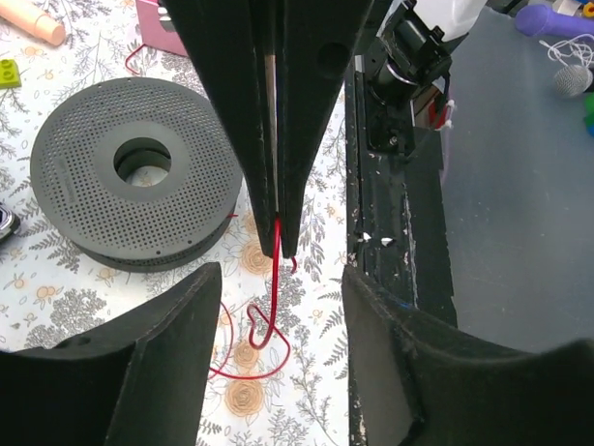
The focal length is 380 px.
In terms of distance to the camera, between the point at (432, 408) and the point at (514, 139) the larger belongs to the point at (514, 139).
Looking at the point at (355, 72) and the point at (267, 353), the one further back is the point at (355, 72).
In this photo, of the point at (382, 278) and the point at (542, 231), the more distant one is the point at (542, 231).
